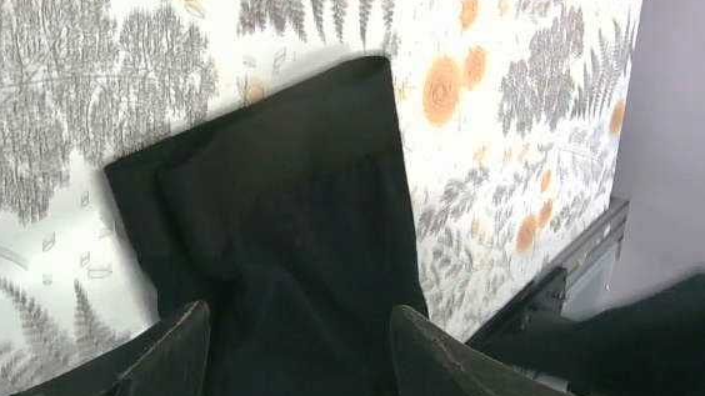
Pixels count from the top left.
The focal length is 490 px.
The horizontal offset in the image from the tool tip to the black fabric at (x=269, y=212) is 1.6 centimeters to the left.
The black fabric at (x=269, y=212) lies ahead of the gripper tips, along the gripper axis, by 9.2 centimeters.
